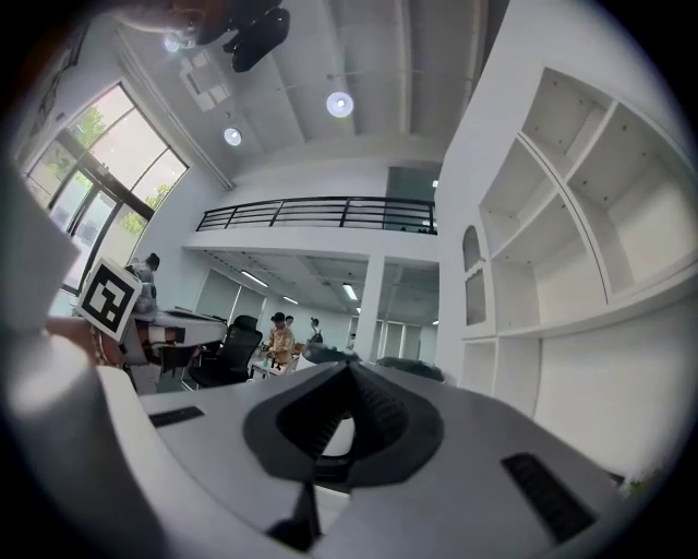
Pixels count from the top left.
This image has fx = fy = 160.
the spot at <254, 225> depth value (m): 3.23
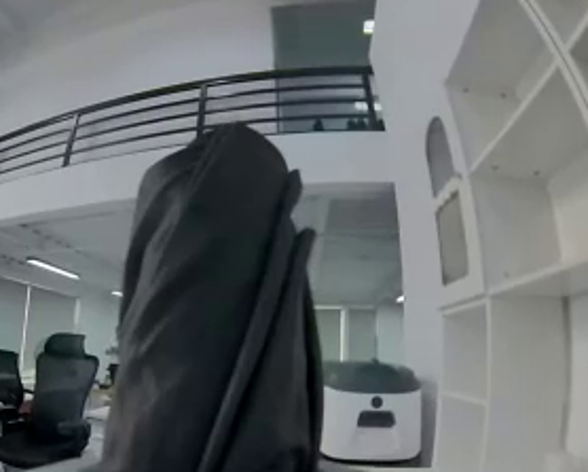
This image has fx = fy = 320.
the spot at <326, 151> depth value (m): 2.58
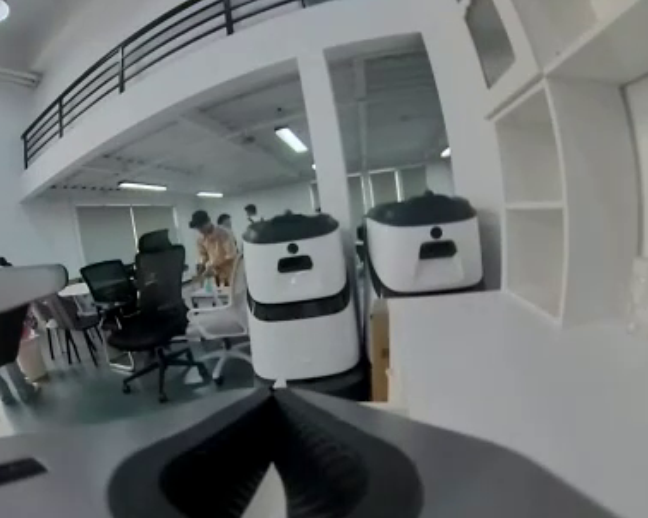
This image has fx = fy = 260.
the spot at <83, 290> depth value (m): 1.86
